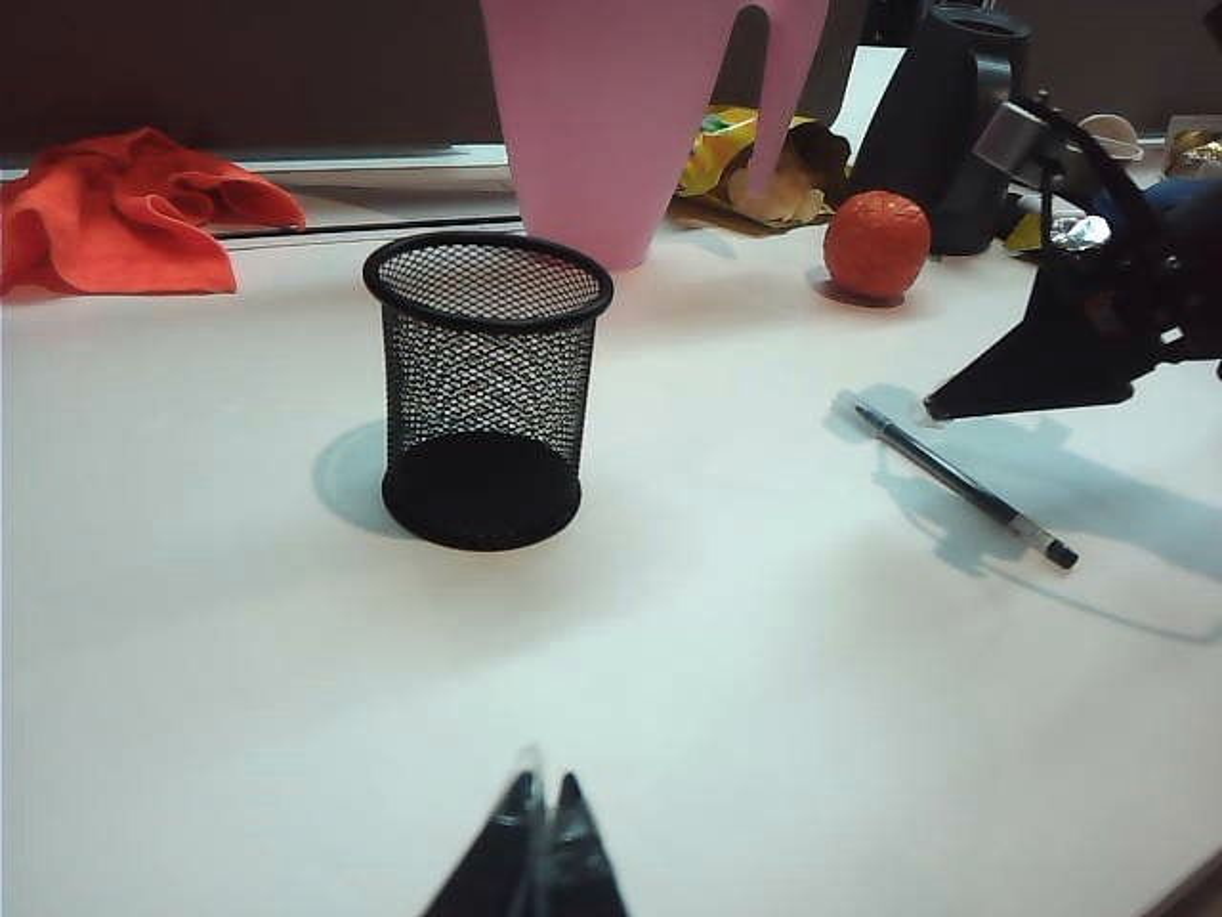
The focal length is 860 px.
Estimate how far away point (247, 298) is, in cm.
49.3
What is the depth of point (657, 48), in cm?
50.8
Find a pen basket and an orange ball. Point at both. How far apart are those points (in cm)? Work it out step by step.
Pen basket: at (487, 392), depth ~ 30.6 cm
Orange ball: at (877, 241), depth ~ 57.8 cm
Gap in the image plane ~ 24.8 cm
Depth gap = 57.8 - 30.6 = 27.2 cm
Distance = sqrt(gap in the image plane**2 + depth gap**2) = sqrt(24.8**2 + 27.2**2) = 36.8 cm
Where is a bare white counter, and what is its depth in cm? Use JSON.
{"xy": [764, 726], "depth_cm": 28.3}
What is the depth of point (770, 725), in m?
0.284
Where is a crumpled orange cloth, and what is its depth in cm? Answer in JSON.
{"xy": [121, 209], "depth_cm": 52.7}
